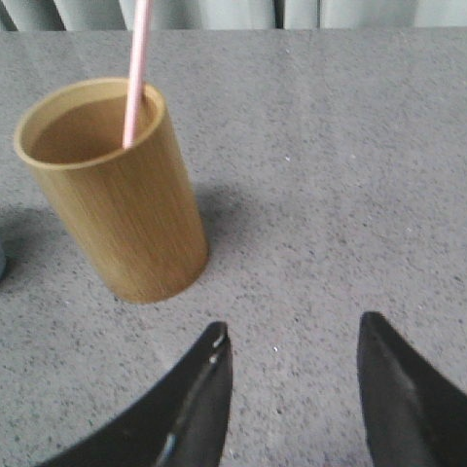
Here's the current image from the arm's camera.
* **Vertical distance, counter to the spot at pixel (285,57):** 0.000 m
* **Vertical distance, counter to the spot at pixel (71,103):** 0.122 m
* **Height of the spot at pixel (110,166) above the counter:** 0.126 m
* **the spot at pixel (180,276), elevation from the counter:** 0.020 m
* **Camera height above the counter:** 0.284 m
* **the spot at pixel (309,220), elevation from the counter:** 0.000 m
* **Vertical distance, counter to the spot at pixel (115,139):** 0.091 m
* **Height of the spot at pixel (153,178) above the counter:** 0.107 m
